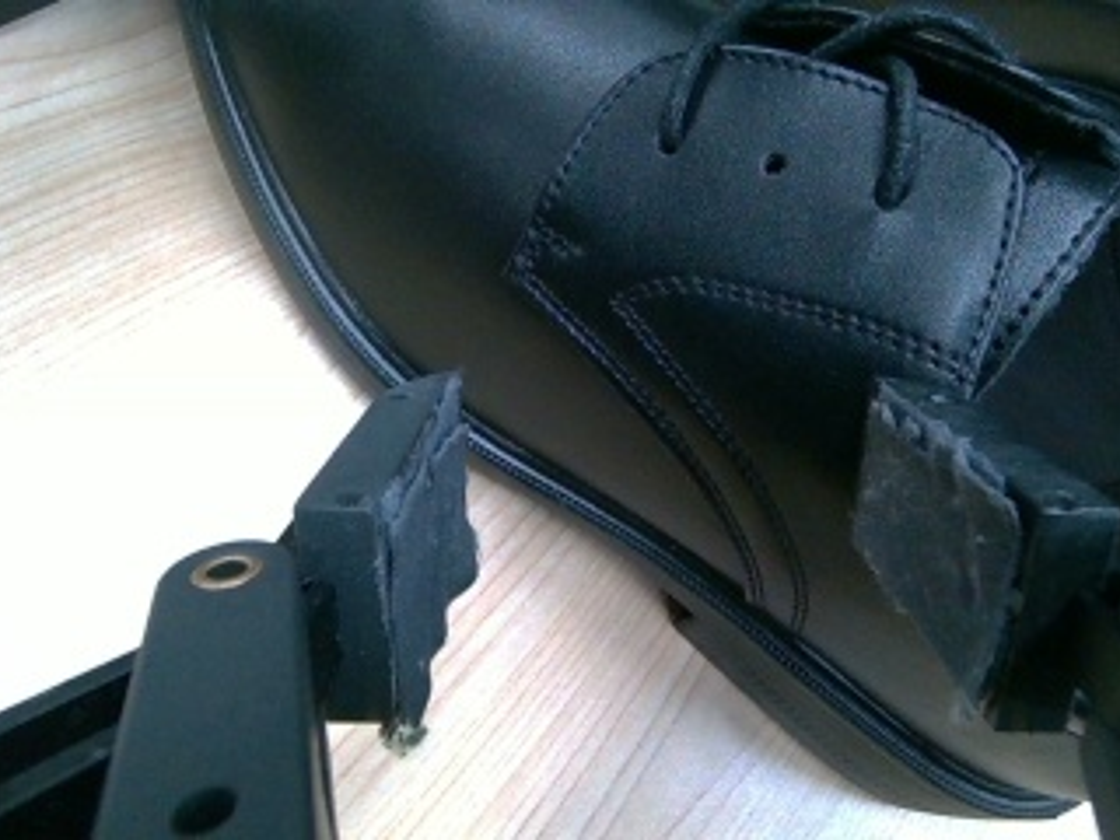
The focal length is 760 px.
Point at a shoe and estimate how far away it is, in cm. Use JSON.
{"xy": [677, 211], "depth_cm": 11.9}
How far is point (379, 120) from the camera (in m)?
0.142
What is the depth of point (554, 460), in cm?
15.5
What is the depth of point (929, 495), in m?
0.084
